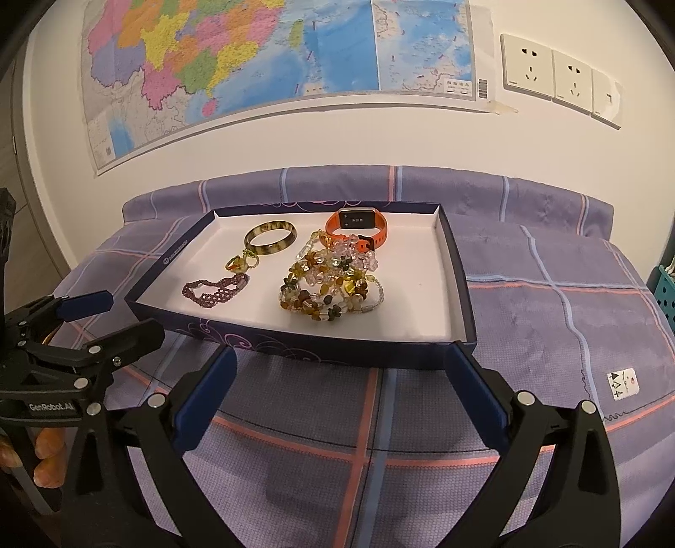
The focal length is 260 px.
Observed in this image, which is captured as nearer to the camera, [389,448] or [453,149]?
[389,448]

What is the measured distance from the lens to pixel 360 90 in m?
0.292

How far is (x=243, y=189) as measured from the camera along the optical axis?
398 millimetres

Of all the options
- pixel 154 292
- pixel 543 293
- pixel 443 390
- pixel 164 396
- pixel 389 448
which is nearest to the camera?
pixel 164 396

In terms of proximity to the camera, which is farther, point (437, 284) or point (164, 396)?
point (437, 284)

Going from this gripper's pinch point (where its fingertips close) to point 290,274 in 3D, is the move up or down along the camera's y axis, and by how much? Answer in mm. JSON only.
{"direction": "up", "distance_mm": 34}

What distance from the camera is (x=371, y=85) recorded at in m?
0.283

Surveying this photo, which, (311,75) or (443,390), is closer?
(443,390)

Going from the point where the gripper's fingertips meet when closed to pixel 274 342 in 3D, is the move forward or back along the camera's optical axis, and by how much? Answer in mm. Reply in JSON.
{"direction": "forward", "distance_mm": 30}

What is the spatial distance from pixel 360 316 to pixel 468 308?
0.081 m

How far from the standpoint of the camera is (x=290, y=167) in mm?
384

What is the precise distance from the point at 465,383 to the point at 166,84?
0.584 meters

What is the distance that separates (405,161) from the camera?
1.128ft

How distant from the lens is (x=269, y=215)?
316 millimetres

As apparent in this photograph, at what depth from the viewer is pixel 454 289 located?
19.0cm

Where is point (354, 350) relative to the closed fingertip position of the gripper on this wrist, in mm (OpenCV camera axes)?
(7, 10, 20)

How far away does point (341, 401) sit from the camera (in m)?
0.144

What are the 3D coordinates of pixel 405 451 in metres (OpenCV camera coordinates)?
(0.036, 0.098, 0.114)

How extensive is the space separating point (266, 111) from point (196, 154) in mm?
171

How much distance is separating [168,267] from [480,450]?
328 mm

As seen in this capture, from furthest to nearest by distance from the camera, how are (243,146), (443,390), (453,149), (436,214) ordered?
(243,146), (453,149), (436,214), (443,390)

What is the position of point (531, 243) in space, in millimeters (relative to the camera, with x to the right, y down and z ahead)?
(221, -32, 239)

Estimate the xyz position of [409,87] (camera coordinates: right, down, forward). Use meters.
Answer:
(0.092, -0.248, 0.275)

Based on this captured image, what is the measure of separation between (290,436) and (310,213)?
0.244 metres

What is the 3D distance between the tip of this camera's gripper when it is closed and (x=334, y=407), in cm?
4.7

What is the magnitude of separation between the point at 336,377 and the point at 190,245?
247 millimetres

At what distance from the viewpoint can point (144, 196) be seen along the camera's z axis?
45.8 cm
